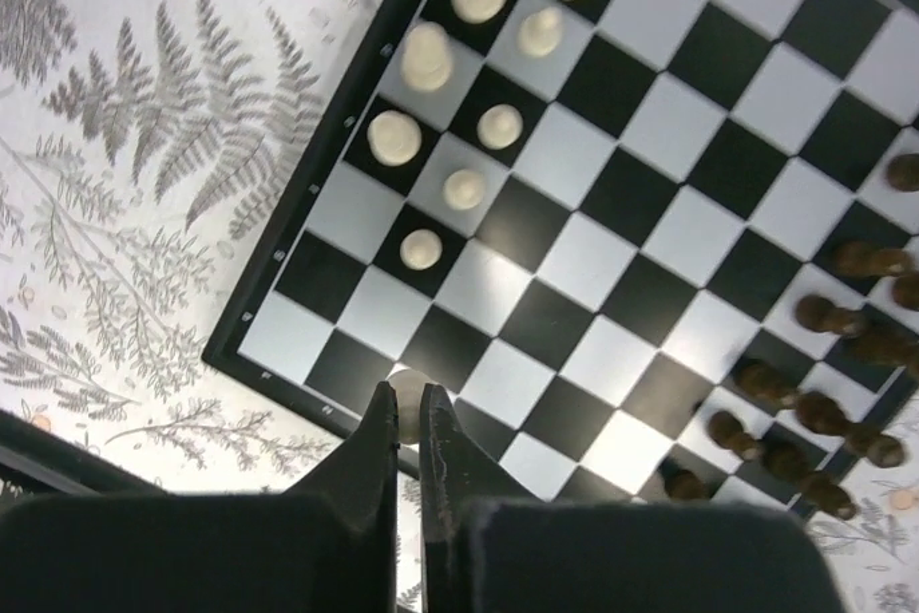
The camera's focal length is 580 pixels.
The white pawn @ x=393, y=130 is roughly 0.021 metres across.
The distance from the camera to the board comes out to 0.231 metres.
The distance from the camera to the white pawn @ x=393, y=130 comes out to 0.232 metres.
